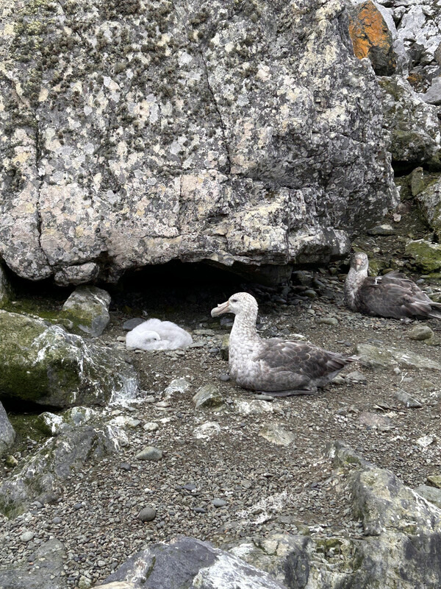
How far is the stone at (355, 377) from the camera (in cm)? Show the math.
Edge pixels: (345, 378), (366, 379)
Real size ≈ 21.1 cm
Size in the image = √((366 − 345)² + (379 − 378)²) = 21 px
Focal length ≈ 590 px
Depth = focal length × real size ÷ size in the image = 590 × 21.1 ÷ 21 = 592.8 cm
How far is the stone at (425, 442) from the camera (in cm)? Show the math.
Edge pixels: (419, 446), (433, 436)
Real size ≈ 13.6 cm
Size in the image = √((433 − 419)² + (446 − 436)²) = 17 px
Depth = focal length × real size ÷ size in the image = 590 × 13.6 ÷ 17 = 472.0 cm
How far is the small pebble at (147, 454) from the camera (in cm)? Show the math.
Edge pixels: (136, 455), (162, 456)
Real size ≈ 18.5 cm
Size in the image = √((162 − 136)² + (456 − 455)²) = 26 px
Depth = focal length × real size ÷ size in the image = 590 × 18.5 ÷ 26 = 419.8 cm
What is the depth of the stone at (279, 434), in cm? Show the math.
Edge pixels: (262, 427), (293, 443)
Real size ≈ 26.8 cm
Size in the image = √((293 − 262)² + (443 − 427)²) = 35 px
Depth = focal length × real size ÷ size in the image = 590 × 26.8 ÷ 35 = 451.8 cm
